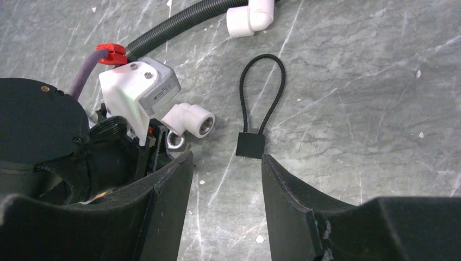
The gripper tips — how far from the black corrugated hose seen at (194, 16), in cm? Round it.
around 27 centimeters
Estimate how much forward motion is left before the fingertips draw even with the white fitting seen at (187, 118). Use cm. Round it.
around 13 centimeters
Which direction and how far sideways to align the fingertips with the white fitting seen at (187, 118), in cm? Round it.
left: 6 centimeters
